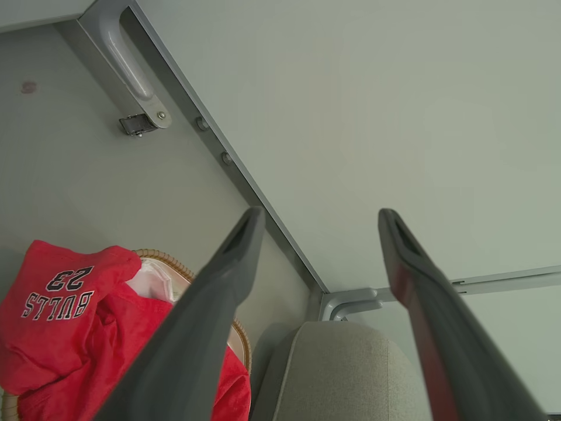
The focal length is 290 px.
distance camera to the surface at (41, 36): 473mm
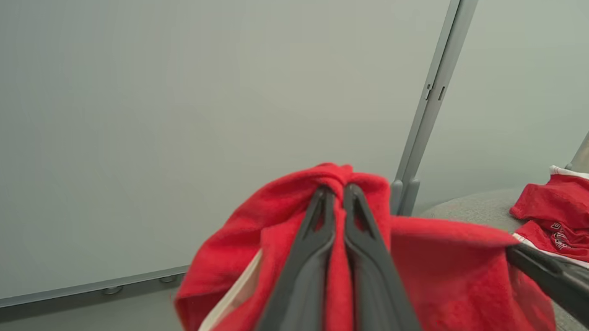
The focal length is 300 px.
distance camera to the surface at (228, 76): 509mm
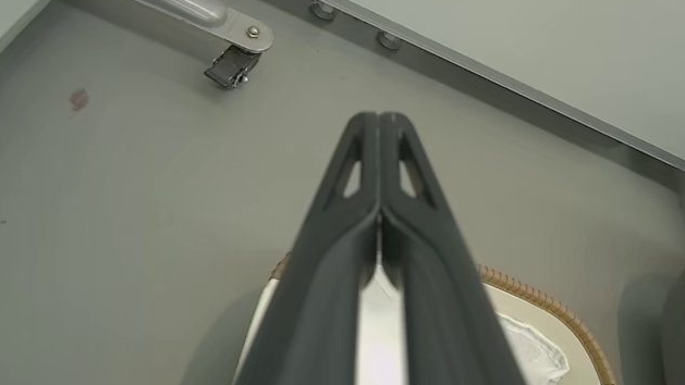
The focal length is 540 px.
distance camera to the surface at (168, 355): 477mm
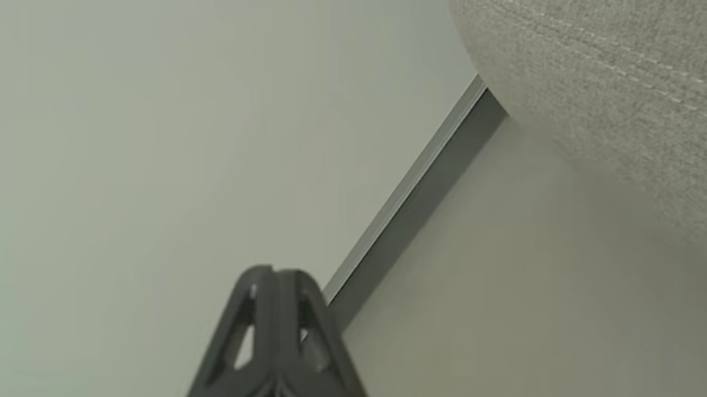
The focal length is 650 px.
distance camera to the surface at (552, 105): 299mm
